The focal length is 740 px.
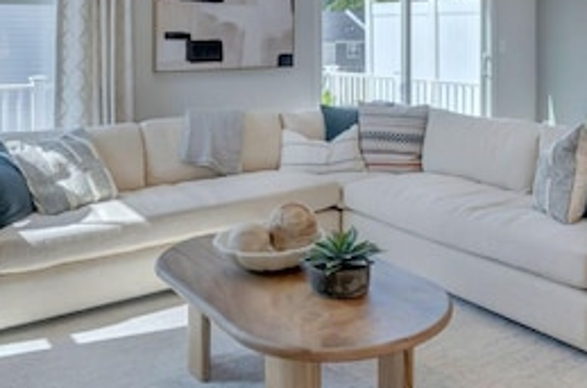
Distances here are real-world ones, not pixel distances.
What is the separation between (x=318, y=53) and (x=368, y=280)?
3208 millimetres

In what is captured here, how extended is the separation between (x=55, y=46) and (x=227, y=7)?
43.0 inches

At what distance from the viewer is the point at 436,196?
3770mm

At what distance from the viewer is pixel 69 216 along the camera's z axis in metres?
3.87

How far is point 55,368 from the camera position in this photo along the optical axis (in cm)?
331

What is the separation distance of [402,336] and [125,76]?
3078 mm

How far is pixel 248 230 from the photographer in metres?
2.86

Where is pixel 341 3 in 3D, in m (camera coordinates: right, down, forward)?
(0.36, -1.46, 5.57)

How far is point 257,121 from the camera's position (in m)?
4.80

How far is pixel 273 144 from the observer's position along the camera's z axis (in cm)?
480

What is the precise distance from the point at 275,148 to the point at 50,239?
1559 mm

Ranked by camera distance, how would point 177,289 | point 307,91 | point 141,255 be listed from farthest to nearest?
point 307,91, point 141,255, point 177,289

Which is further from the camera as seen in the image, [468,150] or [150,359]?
[468,150]

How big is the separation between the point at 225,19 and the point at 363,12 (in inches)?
46.8

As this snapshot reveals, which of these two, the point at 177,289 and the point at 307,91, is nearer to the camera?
the point at 177,289

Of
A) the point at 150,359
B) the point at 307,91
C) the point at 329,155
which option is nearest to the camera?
the point at 150,359

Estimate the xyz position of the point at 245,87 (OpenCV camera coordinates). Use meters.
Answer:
(-0.31, -0.75, 5.30)

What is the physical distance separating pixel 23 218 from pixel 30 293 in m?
0.34

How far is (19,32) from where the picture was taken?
4680 mm

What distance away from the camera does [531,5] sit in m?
6.42

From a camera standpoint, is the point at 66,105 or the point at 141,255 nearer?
the point at 141,255

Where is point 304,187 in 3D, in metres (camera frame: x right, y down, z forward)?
(0.08, -0.05, 4.28)

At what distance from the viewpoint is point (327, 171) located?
15.0ft
